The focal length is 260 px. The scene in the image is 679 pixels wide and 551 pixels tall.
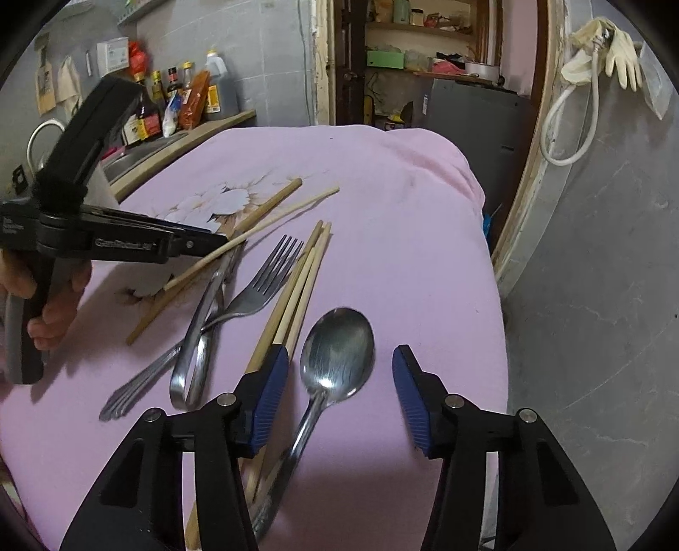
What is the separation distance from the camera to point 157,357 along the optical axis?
13.1cm

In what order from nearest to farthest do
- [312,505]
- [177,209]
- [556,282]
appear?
1. [312,505]
2. [177,209]
3. [556,282]

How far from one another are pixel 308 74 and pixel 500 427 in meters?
0.85

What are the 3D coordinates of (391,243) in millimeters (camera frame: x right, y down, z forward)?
(41, -29, 191)

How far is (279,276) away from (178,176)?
298 millimetres

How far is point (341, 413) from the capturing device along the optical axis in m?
0.11

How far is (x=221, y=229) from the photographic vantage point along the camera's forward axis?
0.722 feet

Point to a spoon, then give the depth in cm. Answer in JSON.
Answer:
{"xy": [335, 352], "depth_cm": 11.5}

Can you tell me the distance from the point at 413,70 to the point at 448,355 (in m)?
1.99

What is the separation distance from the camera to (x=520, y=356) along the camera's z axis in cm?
78.1

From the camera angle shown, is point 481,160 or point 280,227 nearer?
point 280,227

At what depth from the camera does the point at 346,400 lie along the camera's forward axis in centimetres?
11.5

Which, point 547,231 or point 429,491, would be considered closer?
point 429,491

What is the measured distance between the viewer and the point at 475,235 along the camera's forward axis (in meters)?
0.20

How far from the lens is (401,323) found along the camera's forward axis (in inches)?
5.63

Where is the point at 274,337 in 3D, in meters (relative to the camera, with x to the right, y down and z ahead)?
(-0.034, 0.029, 0.138)

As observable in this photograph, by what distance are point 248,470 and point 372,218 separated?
201mm

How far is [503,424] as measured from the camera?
0.06 metres
